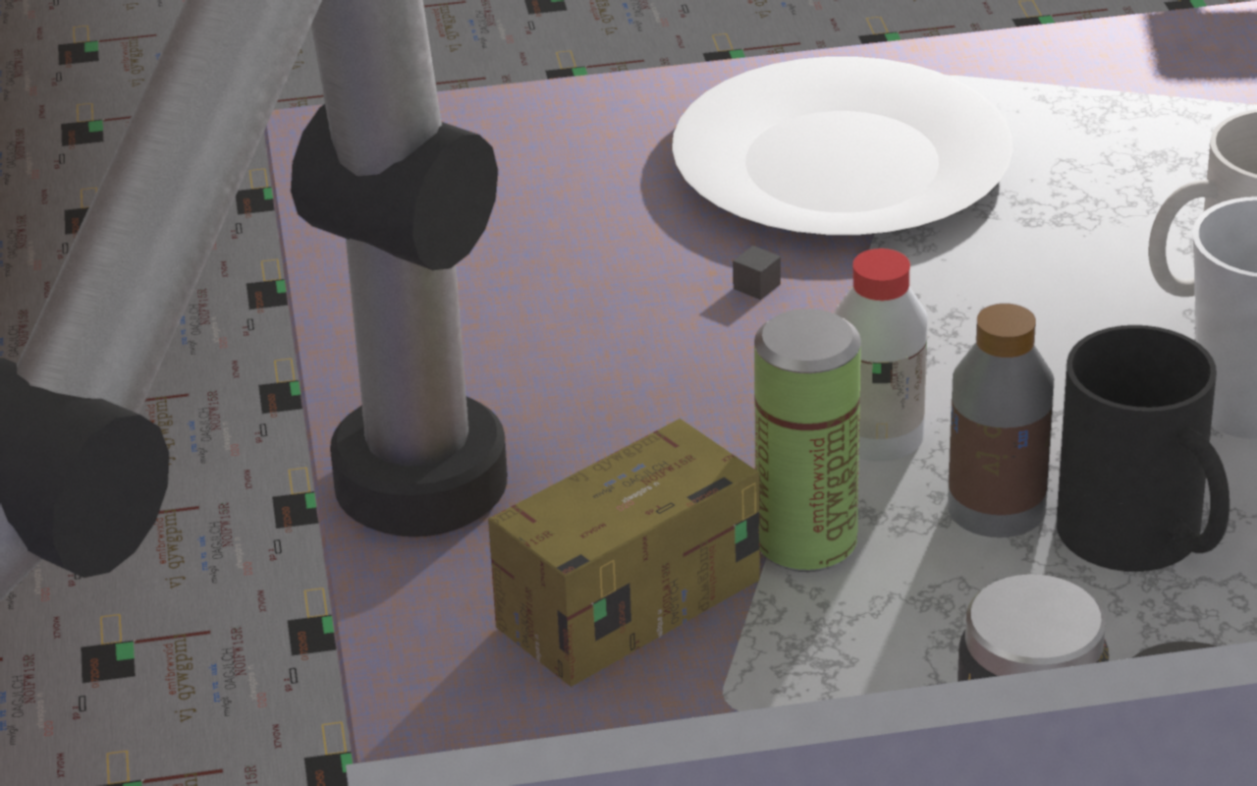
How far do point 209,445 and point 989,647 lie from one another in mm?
2039

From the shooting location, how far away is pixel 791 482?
1563 millimetres

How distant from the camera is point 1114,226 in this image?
6.085ft

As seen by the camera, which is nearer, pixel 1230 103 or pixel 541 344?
pixel 541 344

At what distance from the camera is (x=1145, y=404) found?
1.617 meters

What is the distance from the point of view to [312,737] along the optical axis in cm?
289.7

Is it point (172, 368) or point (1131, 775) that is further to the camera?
point (172, 368)

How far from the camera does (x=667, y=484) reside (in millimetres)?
1546

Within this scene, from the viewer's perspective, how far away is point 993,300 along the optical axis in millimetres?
1796

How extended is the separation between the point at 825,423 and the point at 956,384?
3.35 inches

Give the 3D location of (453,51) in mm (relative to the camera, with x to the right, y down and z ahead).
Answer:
(-223, -433, 3933)

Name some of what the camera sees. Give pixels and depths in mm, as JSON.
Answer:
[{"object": "bottle", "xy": [1001, 427], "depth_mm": 1576}, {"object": "mug", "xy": [1137, 452], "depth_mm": 1548}]

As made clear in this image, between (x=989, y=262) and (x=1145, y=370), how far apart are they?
0.238 metres

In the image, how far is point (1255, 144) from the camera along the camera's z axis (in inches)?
69.14

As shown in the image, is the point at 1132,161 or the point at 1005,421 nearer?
the point at 1005,421

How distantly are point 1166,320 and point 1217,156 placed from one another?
113 mm

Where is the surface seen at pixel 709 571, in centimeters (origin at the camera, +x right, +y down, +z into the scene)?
(4.1, 9.0, 156.3)

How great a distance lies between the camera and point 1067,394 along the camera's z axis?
156.5 cm
